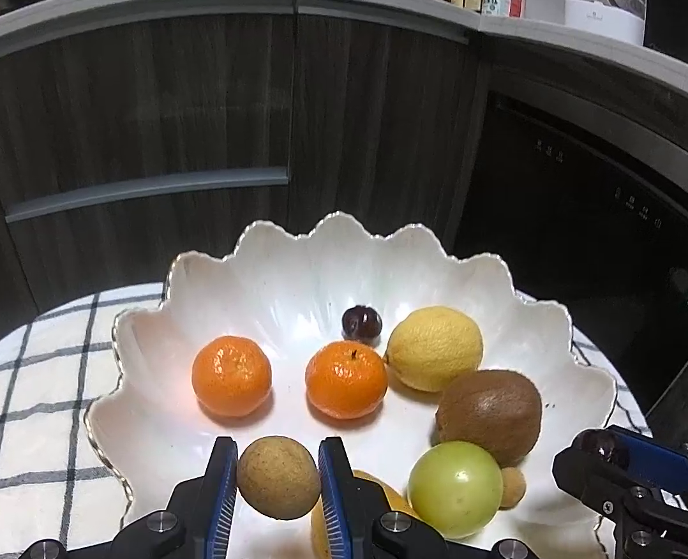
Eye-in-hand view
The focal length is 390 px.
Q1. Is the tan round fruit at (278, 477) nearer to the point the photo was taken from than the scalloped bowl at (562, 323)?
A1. yes

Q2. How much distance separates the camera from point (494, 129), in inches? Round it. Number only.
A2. 29

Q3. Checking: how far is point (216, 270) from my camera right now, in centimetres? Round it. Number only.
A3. 25

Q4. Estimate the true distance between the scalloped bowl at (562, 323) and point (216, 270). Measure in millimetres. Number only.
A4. 236

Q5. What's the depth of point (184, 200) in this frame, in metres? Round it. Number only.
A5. 0.71

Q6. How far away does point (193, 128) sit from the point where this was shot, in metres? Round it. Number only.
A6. 0.64

